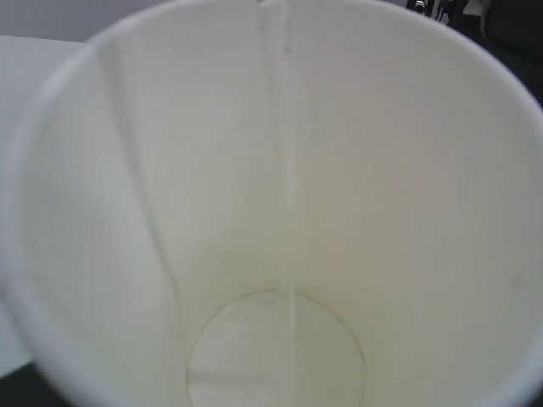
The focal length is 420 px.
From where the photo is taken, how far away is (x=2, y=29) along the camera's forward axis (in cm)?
56.6

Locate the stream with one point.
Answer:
[291, 213]

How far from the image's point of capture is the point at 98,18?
1.931 feet

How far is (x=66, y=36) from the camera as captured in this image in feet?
1.937
